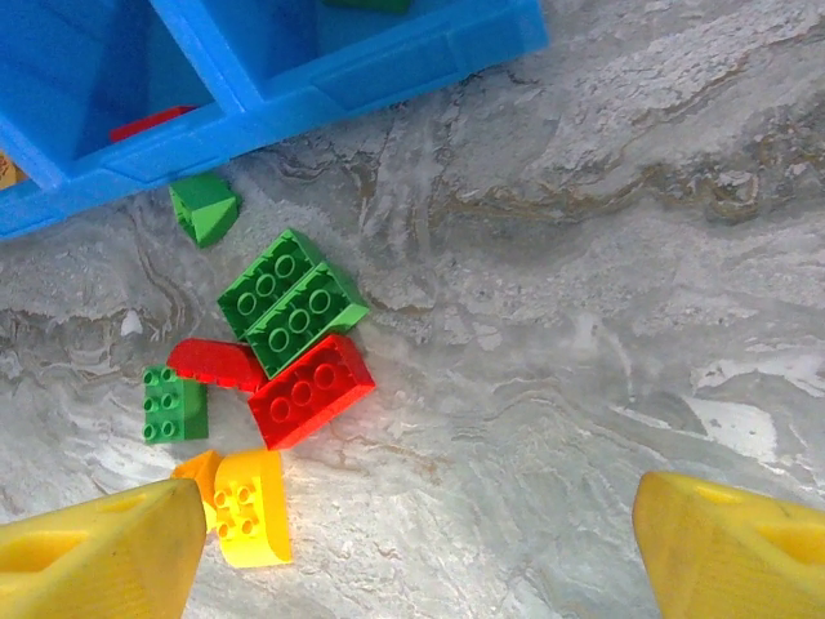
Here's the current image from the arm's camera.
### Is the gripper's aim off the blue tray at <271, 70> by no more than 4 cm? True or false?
False.

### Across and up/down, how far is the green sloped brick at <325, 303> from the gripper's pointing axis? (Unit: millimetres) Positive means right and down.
[-49, 42]

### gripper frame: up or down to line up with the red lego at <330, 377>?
down

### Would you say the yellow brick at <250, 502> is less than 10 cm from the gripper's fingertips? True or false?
False.

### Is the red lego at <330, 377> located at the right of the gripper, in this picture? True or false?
False.

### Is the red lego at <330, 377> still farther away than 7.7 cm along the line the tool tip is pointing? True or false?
True.

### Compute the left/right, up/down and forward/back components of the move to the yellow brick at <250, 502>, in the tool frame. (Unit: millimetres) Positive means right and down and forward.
[-86, 131, 125]

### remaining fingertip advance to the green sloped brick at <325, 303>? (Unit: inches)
7.1

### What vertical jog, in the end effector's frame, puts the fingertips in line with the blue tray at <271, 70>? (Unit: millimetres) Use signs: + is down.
-74

